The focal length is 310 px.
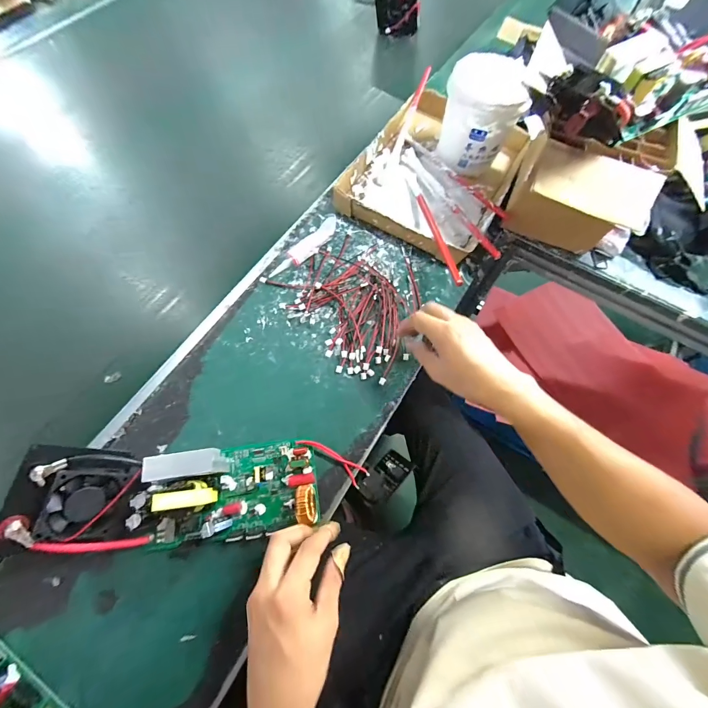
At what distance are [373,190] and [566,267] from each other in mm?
340

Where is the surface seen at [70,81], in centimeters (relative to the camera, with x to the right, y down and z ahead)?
(-97.7, -93.8, 107.8)

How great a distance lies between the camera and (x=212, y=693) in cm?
31.1

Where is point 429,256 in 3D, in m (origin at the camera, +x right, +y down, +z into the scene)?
(0.119, -0.154, 0.494)

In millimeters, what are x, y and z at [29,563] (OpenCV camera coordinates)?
(-342, 221, 330)

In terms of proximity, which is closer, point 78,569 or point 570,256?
point 78,569

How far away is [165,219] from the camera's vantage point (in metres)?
1.600

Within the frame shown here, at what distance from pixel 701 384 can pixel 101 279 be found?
206.8cm

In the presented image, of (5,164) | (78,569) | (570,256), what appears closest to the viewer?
(78,569)

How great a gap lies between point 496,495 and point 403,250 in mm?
434

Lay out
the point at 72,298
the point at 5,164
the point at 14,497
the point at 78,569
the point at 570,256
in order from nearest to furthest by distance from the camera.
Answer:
the point at 14,497
the point at 78,569
the point at 570,256
the point at 5,164
the point at 72,298

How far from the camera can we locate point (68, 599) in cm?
32.8

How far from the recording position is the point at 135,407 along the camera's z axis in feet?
1.317

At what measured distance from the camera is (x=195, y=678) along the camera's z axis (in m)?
0.319

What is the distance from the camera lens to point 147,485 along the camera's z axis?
1.168ft

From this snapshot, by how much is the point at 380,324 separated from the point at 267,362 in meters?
0.161

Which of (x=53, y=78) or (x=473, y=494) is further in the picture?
(x=53, y=78)

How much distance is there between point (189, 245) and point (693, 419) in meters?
2.115

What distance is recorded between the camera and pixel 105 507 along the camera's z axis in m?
0.321

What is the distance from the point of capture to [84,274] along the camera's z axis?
47.96 inches

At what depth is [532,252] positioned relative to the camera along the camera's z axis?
524 mm

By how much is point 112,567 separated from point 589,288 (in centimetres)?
75.3

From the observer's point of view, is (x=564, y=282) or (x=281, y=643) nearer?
(x=281, y=643)
